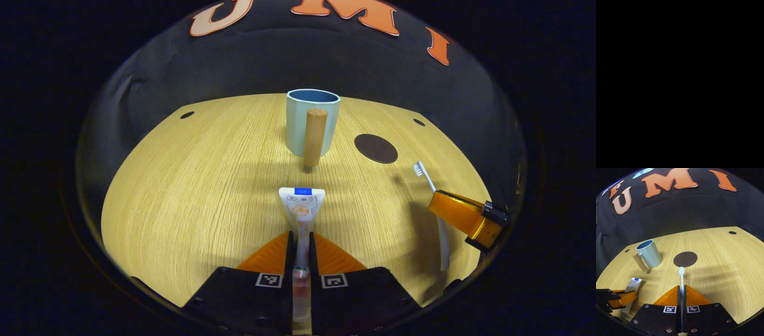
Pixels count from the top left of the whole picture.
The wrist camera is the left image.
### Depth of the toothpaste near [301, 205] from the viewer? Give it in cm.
about 15.1 cm

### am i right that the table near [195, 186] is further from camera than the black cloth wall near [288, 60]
no

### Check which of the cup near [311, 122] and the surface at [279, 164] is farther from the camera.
the surface at [279, 164]

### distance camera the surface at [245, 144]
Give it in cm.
about 25.2 cm

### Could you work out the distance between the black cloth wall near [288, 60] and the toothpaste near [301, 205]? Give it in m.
about 0.435 m

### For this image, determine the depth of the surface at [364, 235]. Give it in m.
about 0.149 m

